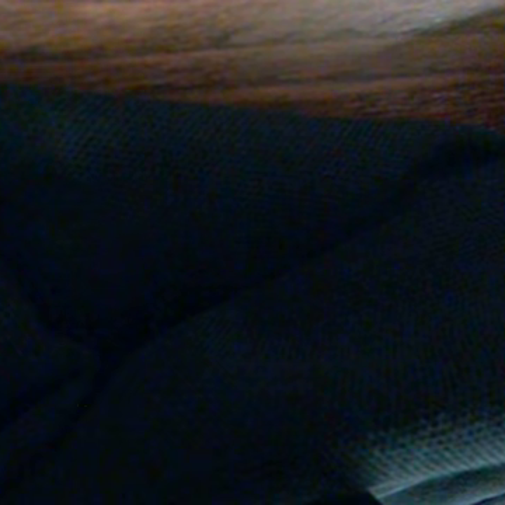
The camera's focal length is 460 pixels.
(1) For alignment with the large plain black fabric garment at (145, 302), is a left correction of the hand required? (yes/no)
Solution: yes
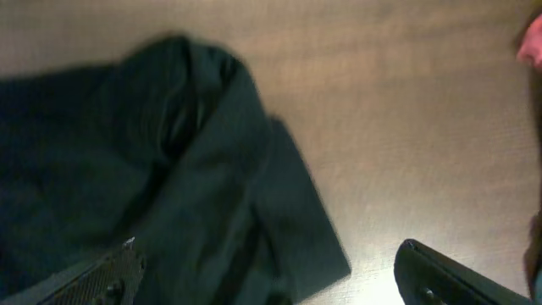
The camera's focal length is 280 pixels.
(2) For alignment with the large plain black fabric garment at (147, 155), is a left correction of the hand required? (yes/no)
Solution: yes
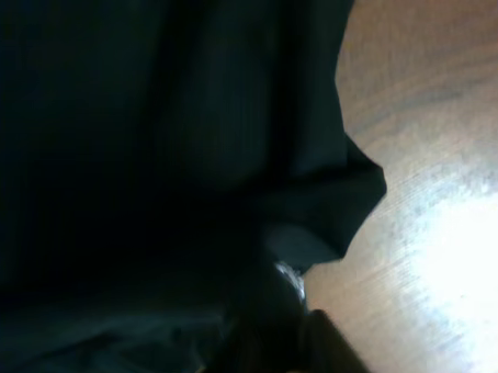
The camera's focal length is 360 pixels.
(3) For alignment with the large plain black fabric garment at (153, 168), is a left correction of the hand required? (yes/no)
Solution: yes
